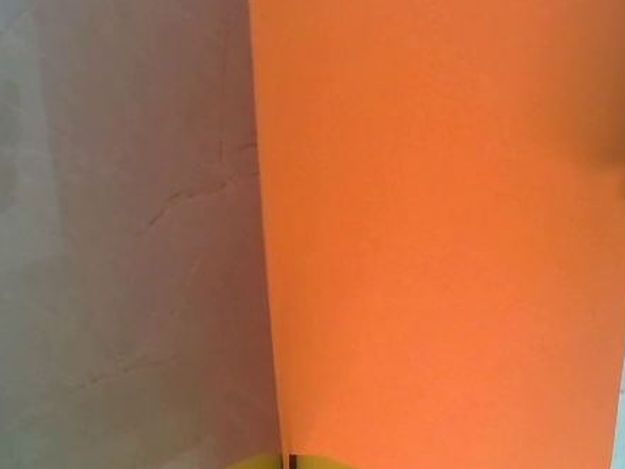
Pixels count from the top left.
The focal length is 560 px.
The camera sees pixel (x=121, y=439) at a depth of 92 mm.
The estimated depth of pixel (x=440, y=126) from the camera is 129 mm.
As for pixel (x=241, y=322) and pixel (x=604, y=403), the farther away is pixel (x=604, y=403).
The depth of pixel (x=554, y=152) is 156 mm.
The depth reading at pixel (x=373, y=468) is 129 mm.
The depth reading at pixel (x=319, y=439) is 118 mm.
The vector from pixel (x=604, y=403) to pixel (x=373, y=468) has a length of 108 mm.
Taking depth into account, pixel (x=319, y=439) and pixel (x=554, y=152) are 100 mm apart.
